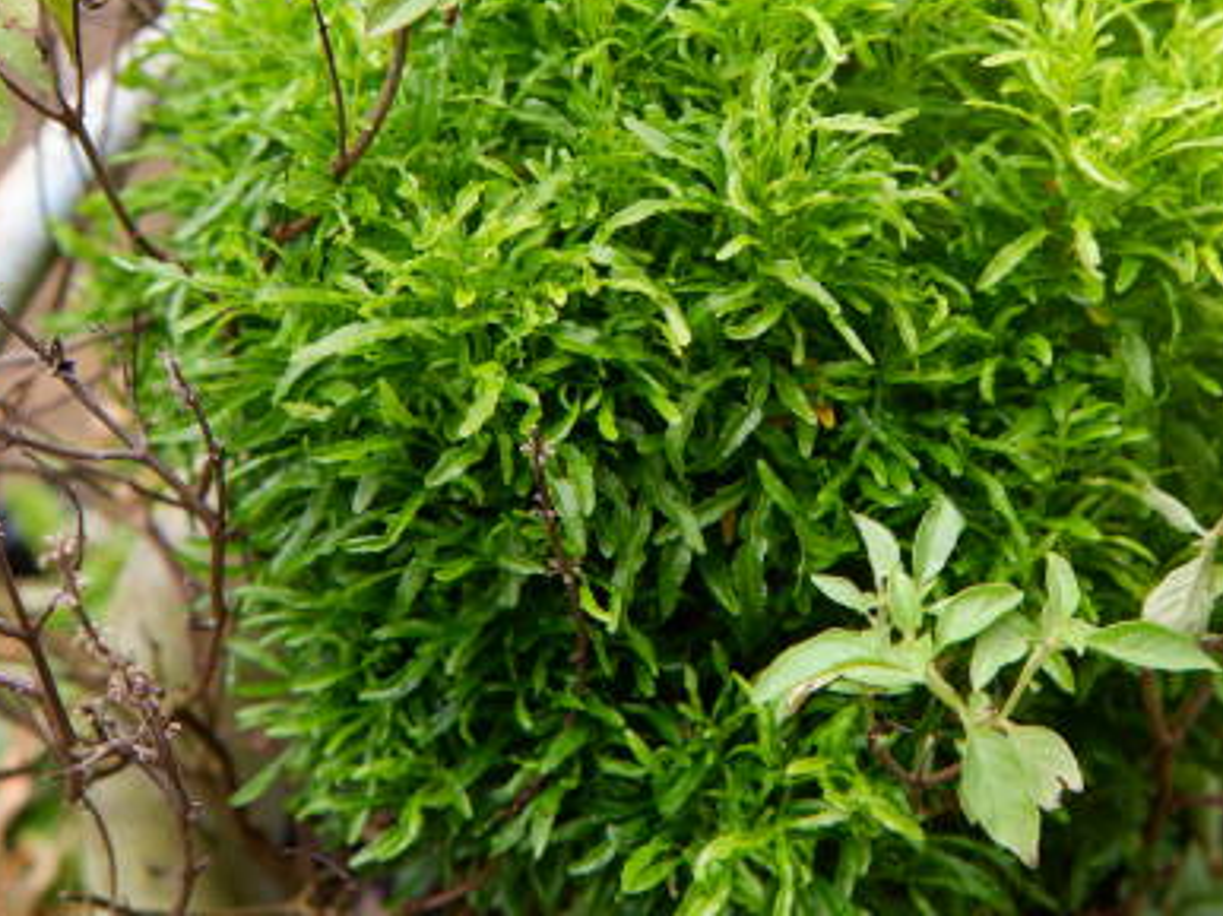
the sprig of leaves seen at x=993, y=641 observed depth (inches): 24.3
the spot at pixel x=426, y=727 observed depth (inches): 26.2
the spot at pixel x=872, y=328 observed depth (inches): 26.1
